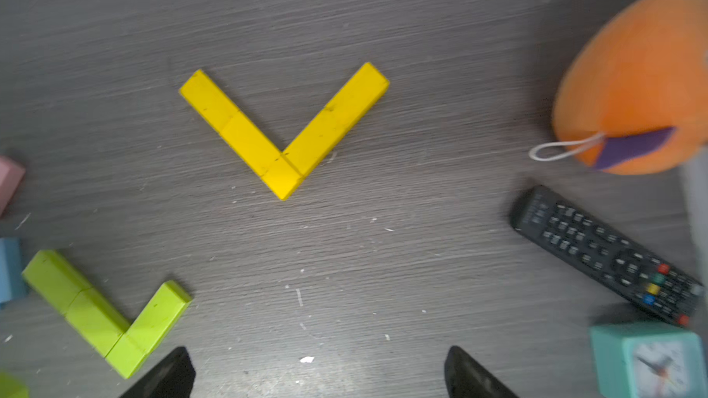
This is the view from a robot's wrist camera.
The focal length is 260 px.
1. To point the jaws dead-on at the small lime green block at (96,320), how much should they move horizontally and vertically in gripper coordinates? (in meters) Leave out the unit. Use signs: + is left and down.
(+0.228, +0.119)
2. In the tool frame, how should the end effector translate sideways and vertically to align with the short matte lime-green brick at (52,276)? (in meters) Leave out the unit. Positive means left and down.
(+0.277, +0.087)
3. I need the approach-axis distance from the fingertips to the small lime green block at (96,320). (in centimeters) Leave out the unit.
12.1
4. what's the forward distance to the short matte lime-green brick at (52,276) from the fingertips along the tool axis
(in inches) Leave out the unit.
5.6
